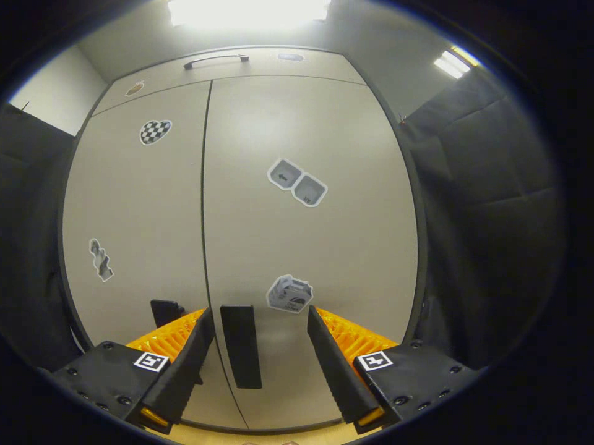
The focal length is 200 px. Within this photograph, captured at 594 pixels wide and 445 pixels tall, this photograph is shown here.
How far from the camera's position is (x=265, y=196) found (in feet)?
0.610

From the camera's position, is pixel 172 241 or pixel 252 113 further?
pixel 252 113

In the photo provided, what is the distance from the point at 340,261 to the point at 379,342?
106 mm

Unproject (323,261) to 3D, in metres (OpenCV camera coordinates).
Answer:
(0.026, 0.042, 0.187)

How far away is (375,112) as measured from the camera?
22.0 cm

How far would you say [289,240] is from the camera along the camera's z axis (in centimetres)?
18.5

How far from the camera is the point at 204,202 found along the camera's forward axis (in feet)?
0.578

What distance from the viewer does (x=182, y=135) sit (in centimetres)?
18.0

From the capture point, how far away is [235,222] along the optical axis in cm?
17.9

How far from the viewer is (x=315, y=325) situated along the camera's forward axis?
13.2 cm

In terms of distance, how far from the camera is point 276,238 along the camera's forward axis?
0.600 feet

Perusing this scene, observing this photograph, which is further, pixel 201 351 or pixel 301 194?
pixel 301 194

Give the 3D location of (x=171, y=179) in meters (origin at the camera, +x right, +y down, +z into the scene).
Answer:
(-0.129, -0.053, 0.173)

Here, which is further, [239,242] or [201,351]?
[239,242]

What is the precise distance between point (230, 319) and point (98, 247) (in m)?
0.189

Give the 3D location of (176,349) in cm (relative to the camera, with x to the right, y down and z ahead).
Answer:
(-6.1, 7.9, 7.2)

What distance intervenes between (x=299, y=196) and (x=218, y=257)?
0.101 meters

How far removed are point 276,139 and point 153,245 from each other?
18.2cm

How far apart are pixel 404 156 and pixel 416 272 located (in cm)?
15.9

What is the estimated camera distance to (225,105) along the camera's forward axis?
19.3 centimetres

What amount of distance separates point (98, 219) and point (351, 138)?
327 mm
